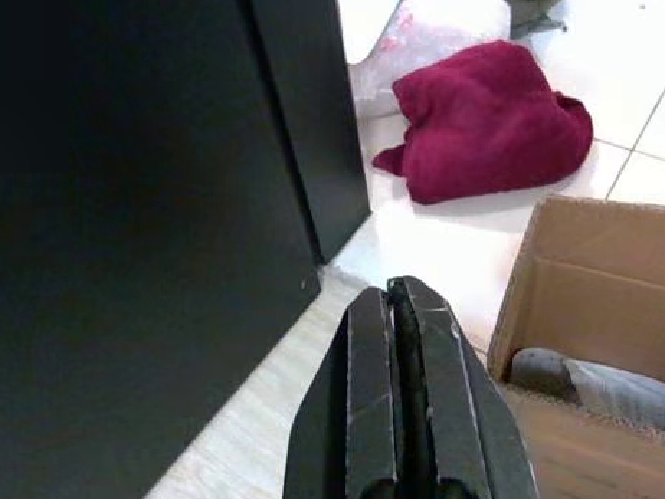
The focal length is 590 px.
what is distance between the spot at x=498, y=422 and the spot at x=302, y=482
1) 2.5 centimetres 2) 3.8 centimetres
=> 1
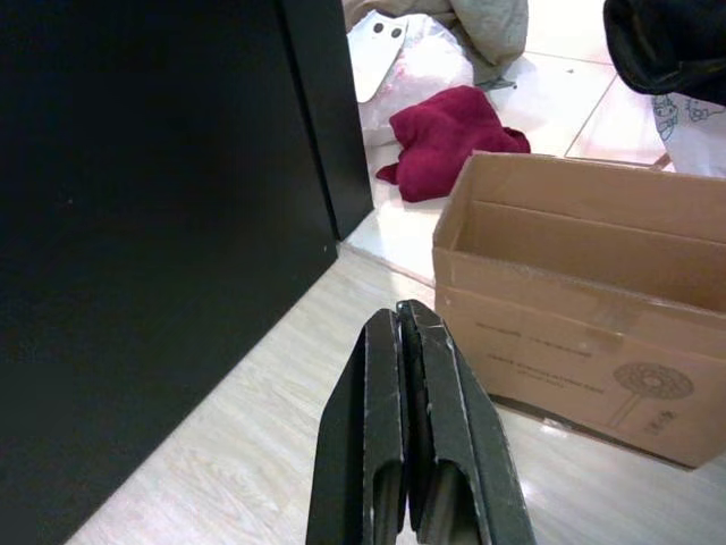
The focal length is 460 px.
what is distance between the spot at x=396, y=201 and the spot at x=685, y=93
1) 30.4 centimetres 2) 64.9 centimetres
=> 2
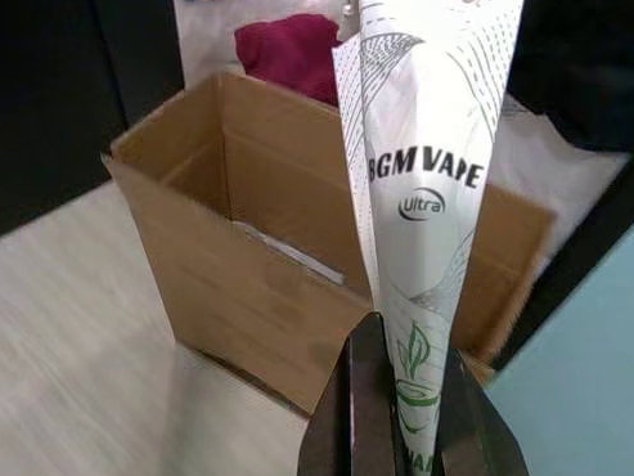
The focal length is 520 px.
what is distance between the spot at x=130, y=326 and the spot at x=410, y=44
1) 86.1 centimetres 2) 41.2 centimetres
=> 1
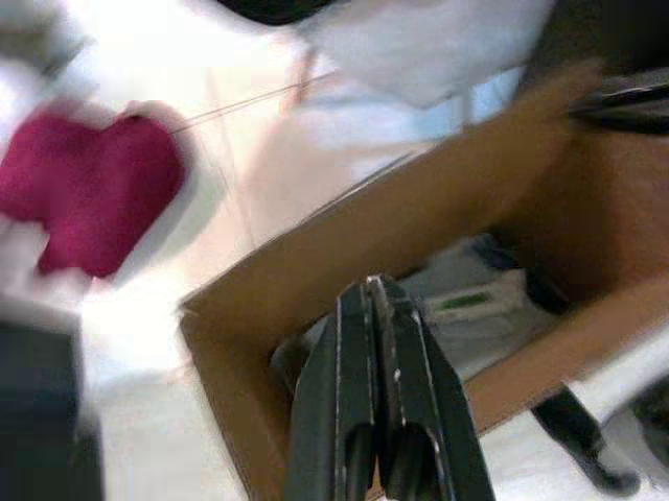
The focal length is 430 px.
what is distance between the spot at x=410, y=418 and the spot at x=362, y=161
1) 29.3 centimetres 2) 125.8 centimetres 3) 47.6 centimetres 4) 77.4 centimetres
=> 4
